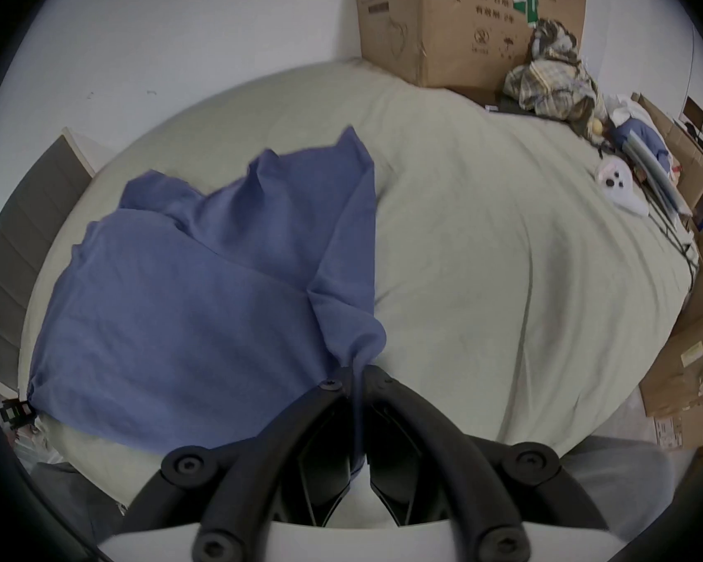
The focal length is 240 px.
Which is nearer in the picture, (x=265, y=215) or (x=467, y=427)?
(x=467, y=427)

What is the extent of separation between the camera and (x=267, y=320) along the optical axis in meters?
0.15

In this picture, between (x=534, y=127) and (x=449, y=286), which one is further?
(x=534, y=127)

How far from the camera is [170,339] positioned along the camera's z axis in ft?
0.50

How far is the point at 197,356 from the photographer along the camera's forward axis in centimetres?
14.6

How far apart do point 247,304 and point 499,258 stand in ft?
0.63

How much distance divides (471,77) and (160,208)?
2.146ft

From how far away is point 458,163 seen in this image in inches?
8.62

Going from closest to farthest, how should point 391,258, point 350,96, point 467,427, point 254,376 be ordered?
point 467,427
point 254,376
point 391,258
point 350,96

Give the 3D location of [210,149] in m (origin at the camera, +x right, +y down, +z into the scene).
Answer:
(-0.245, -0.220, 0.314)

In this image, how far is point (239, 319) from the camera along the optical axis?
157 mm

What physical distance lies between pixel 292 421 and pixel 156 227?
274 mm

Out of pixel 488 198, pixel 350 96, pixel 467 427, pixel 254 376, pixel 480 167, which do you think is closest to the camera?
pixel 467 427

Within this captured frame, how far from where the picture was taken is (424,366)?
130 millimetres

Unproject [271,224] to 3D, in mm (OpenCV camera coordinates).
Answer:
(-69, -48, 193)

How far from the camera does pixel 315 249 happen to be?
179 mm

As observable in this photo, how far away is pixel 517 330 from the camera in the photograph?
131mm

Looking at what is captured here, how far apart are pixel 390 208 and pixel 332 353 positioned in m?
0.13

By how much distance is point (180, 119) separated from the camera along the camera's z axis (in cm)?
56.0

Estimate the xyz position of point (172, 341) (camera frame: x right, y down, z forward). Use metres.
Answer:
(-0.145, 0.051, 0.152)

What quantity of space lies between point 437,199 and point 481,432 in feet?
0.61

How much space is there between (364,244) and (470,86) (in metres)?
0.54
